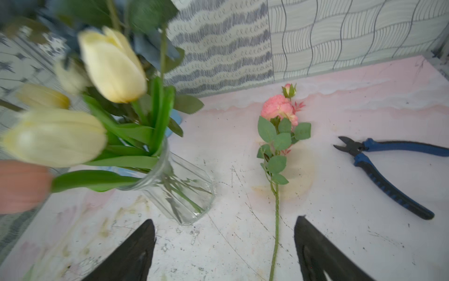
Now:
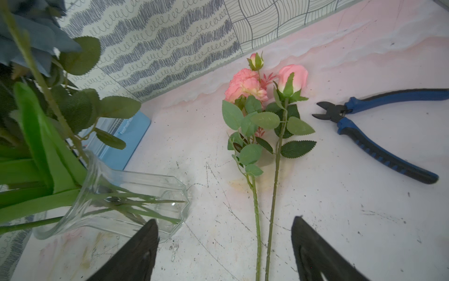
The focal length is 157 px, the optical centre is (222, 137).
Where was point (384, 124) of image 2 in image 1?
[394, 165]
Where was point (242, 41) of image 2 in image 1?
[276, 70]
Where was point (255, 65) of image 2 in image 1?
[288, 93]
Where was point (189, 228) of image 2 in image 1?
[211, 218]
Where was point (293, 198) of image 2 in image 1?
[309, 211]
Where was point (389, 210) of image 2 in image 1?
[391, 235]
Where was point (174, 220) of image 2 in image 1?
[199, 209]
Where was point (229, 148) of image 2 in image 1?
[258, 156]
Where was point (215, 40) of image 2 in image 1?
[254, 65]
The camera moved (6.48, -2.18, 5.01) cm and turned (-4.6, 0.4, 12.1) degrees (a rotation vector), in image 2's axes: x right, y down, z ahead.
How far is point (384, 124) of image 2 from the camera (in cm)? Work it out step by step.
Same point in image 1: (394, 165)
Lens distortion: small
With the camera's turn undone = (394, 165) rotated by (4.6, -0.4, -12.1) degrees = (392, 116)
Parallax in x = 392 − 384 = 8 px, too small to triangulate
Depth by eye ≈ 22.4 cm
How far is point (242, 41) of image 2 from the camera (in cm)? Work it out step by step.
Same point in image 1: (276, 70)
Lens distortion: small, but non-square pixels can throw off triangulation
Depth by eye ≈ 43.0 cm
